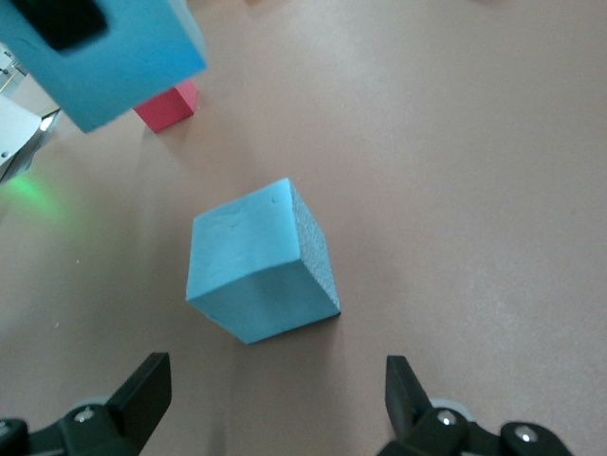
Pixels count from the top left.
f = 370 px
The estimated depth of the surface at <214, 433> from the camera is 8 in.
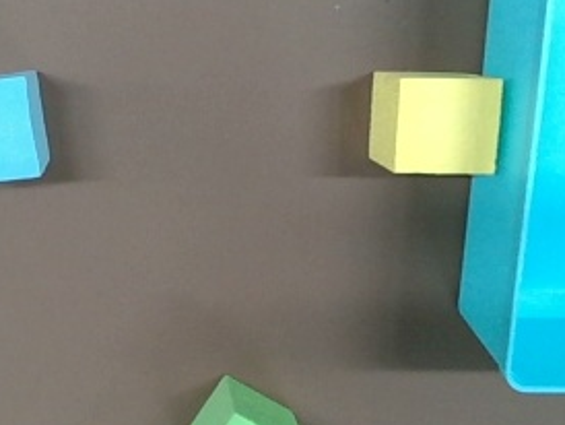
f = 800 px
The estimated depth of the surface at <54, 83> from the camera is 20 in.
